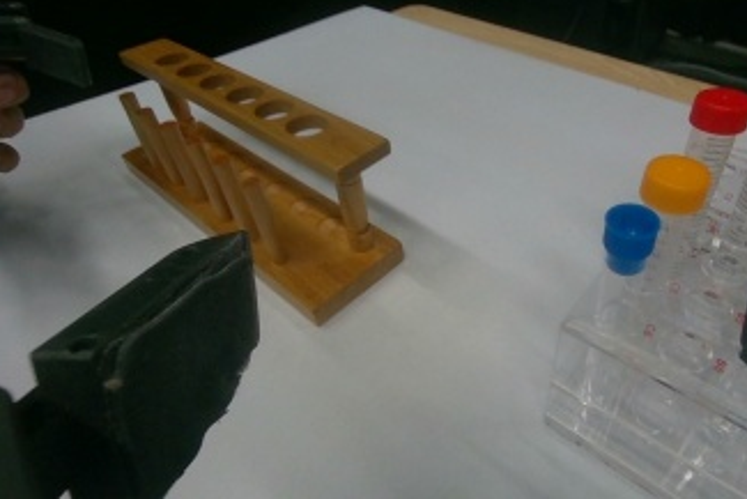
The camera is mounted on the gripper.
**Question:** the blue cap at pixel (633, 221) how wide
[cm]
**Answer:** 1.4 centimetres, roughly.

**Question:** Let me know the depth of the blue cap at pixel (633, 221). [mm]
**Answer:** The depth is 153 millimetres.

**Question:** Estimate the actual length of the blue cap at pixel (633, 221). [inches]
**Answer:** About 0.9 inches, I think.

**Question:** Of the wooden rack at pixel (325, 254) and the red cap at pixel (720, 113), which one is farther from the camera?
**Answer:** The wooden rack is farther.

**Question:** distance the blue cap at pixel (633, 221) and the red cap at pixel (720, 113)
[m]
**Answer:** 0.069 metres

